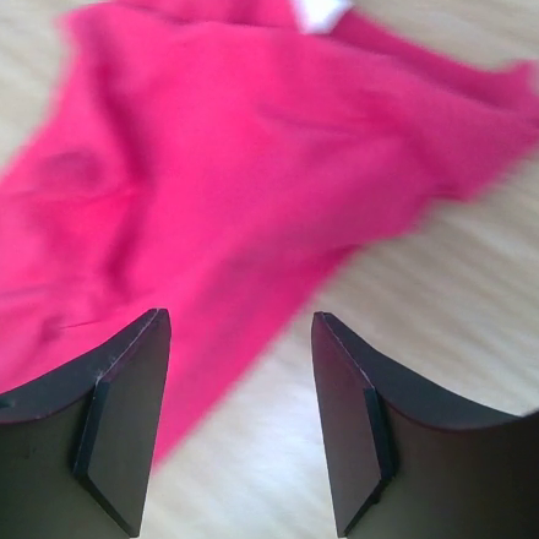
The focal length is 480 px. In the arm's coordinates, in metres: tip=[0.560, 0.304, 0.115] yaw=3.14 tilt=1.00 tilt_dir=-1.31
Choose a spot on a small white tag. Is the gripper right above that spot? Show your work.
Small white tag: pixel (320, 0)
Going straight down, the gripper lands at: (309, 313)
Offset right in the image ≈ 0.008 m
Offset up in the image ≈ 0.152 m
Image right, in the arm's axes = (cos(yaw), sin(yaw)) = (cos(3.14), sin(3.14)) = (-1.000, 0.002)
Image up, in the arm's axes = (-sin(yaw), cos(yaw)) = (-0.002, -1.000)
Move = offset right × image right + offset up × image up = 0.008 × (-1.000, 0.002) + 0.152 × (-0.002, -1.000) = (-0.008, -0.152) m
New position = tip + move = (0.560, 0.304) + (-0.008, -0.152) = (0.552, 0.152) m
Length of the move = √((-0.008)² + (-0.152)²) = 0.152 m
Lined up (within 0.02 m)? 0.152 ≥ 0.02, so no
